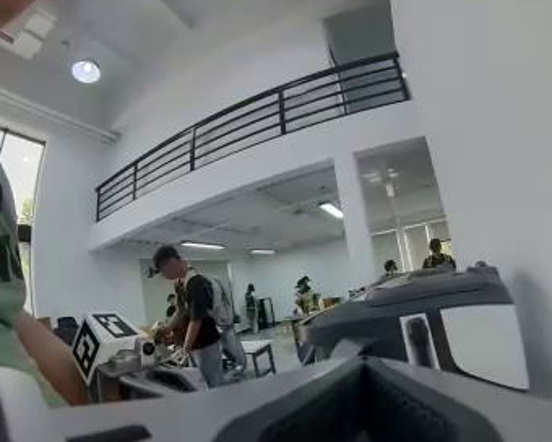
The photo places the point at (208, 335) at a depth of 1.95 meters.
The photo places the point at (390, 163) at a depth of 2.83 meters.
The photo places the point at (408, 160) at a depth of 2.73 meters.
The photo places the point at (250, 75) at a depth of 3.62 meters.
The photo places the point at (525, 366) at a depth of 0.38 meters.
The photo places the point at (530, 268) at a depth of 0.50 meters.
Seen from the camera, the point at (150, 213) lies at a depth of 3.97 meters.
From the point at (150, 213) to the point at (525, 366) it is 4.51 meters.
